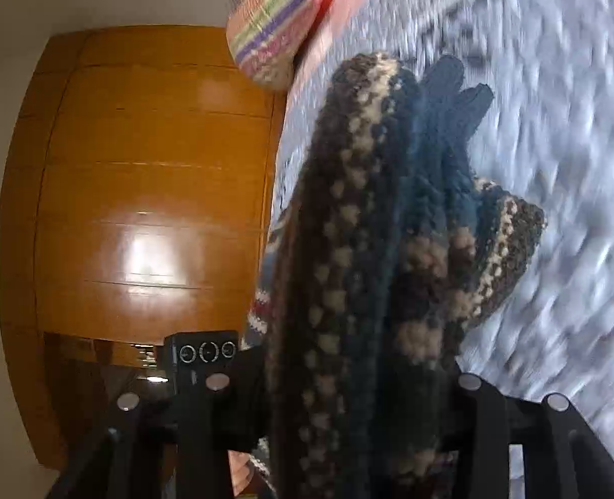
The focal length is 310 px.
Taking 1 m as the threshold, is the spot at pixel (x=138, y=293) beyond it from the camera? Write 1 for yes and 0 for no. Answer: 1
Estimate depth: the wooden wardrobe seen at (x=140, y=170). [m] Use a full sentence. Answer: The range from the camera to the wooden wardrobe seen at (x=140, y=170) is 1.78 m.
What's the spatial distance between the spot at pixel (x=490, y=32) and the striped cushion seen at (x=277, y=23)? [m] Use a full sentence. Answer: The real-world distance between the spot at pixel (x=490, y=32) and the striped cushion seen at (x=277, y=23) is approximately 0.52 m.
